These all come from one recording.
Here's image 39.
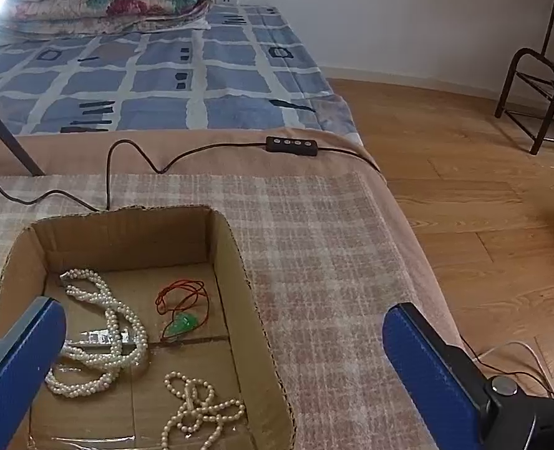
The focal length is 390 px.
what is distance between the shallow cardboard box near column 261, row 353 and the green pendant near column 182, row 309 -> It comes to 9.6 cm.
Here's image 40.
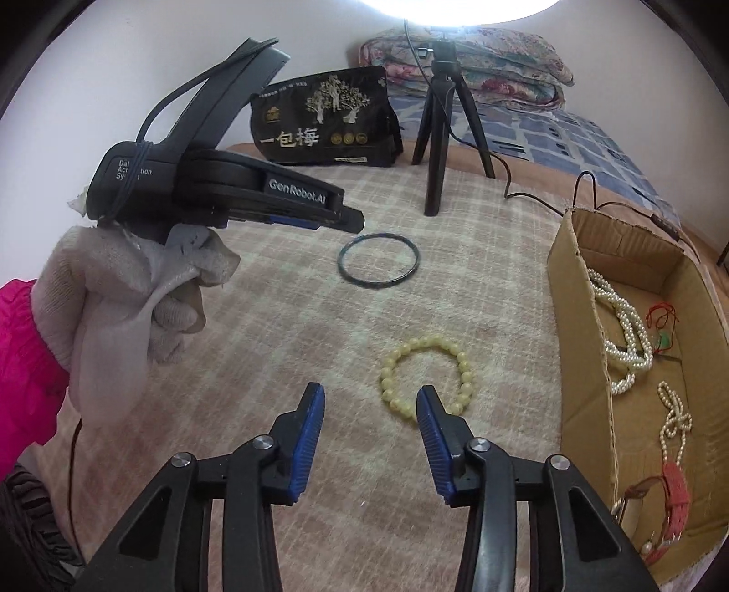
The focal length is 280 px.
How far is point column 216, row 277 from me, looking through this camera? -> It's about 12.5 cm away.
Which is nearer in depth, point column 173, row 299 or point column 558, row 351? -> Going with point column 173, row 299.
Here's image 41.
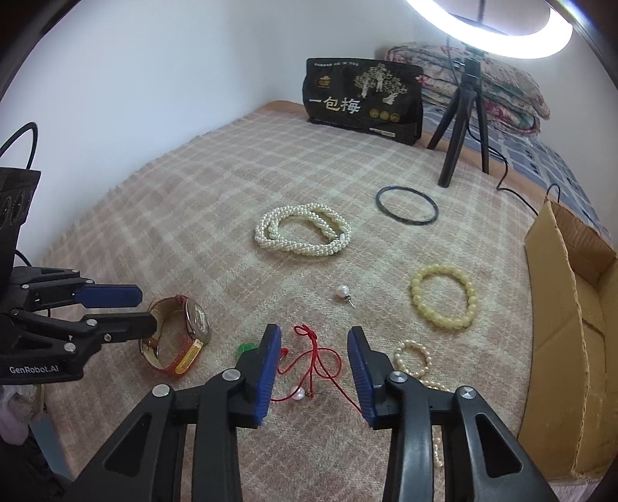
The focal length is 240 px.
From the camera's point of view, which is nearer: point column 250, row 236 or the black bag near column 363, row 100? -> Point column 250, row 236 is in front.
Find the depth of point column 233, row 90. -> The camera is 42.9 cm from point column 233, row 90.
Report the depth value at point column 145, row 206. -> 27.0 cm, roughly.
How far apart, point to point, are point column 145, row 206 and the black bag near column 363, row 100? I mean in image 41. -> They're about 39.5 cm apart.
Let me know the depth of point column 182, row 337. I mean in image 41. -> 15.2 cm from the camera.
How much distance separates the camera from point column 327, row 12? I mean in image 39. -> Approximately 140.0 cm.
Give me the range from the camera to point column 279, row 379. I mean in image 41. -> I'd estimate 13.3 cm.
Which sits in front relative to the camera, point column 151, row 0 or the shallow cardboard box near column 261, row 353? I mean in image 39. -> Looks like the shallow cardboard box near column 261, row 353.
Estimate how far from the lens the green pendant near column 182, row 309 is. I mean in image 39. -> Maybe 29.6 cm.
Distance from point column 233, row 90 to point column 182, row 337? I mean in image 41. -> I get 55.8 cm.
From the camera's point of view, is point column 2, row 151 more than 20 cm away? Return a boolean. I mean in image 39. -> True
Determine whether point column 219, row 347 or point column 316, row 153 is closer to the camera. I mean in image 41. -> Point column 219, row 347.
